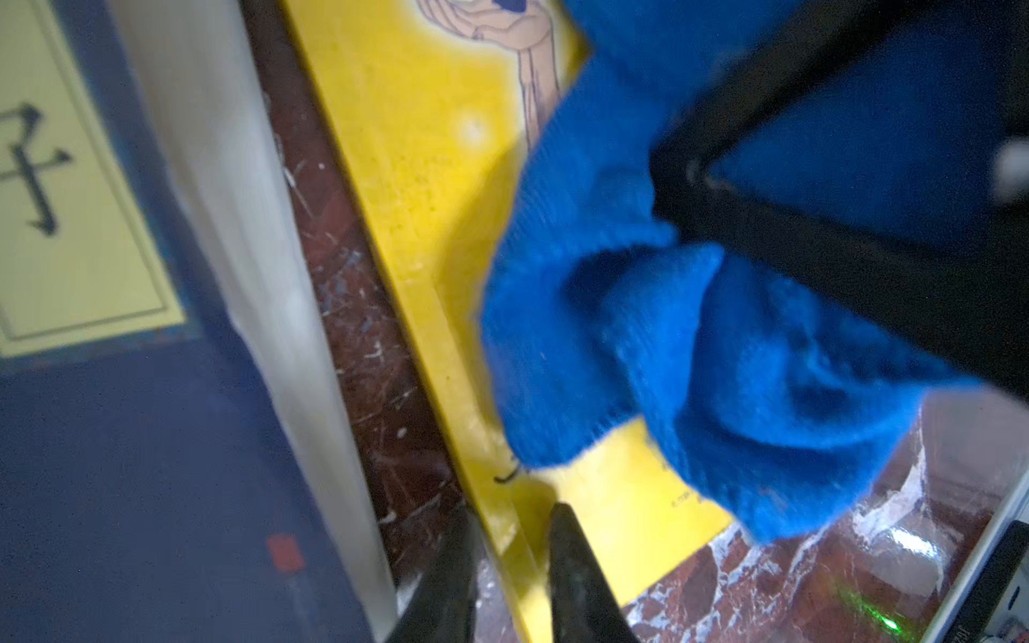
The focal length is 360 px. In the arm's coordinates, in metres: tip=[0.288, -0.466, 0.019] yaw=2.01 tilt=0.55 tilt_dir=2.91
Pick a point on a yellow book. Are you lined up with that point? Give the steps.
Yellow book: pixel (441, 79)
Spot straight below the gripper: (512, 522)
Gap right in the picture ≈ -0.018 m
Gap up in the picture ≈ 0.101 m
Picture right, in the arm's axes = (cos(yaw), sin(yaw)) = (cos(2.01), sin(2.01)) = (-0.425, 0.905)
Picture up, in the arm's axes = (-sin(yaw), cos(yaw)) = (-0.905, -0.425)
Move = gap right × picture right + gap up × picture up = -0.018 × (-0.425, 0.905) + 0.101 × (-0.905, -0.425) = (-0.084, -0.059) m
Goal = tip + move = (0.288, -0.466) + (-0.084, -0.059) = (0.204, -0.525) m
Length of the move = √((-0.084)² + (-0.059)²) = 0.103 m
Lined up (within 0.02 m)? 0.103 ≥ 0.02, so no
